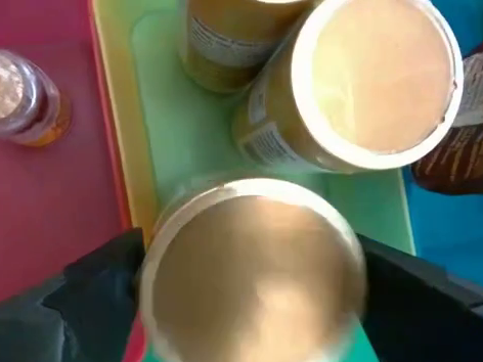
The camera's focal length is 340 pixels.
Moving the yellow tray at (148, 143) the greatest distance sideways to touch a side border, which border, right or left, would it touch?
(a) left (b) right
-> b
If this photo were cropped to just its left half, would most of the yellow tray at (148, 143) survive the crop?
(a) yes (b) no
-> a
